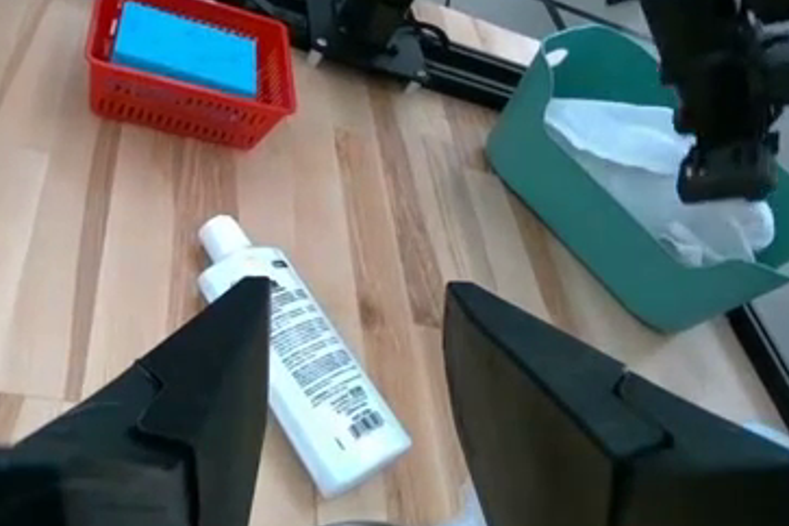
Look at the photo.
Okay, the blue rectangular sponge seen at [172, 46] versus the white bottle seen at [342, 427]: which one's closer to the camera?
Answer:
the white bottle
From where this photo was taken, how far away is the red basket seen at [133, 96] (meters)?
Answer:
approx. 0.497m
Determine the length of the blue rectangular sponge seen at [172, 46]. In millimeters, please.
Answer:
approx. 102mm
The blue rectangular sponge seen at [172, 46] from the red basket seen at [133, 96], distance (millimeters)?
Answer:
approx. 45mm
